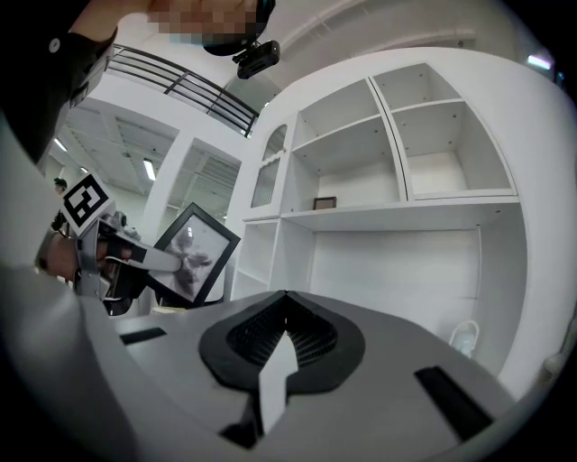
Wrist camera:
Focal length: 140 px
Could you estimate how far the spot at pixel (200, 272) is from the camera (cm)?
Approximately 19.4 centimetres.
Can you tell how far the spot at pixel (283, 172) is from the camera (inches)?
Looks like 21.8 inches.
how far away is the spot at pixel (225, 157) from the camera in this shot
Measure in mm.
1828 millimetres from the camera.
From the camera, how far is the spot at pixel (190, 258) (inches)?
I'd say 7.5 inches.
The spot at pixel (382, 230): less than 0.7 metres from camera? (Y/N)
Y
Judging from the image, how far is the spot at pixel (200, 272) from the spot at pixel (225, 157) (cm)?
About 213.8 centimetres.
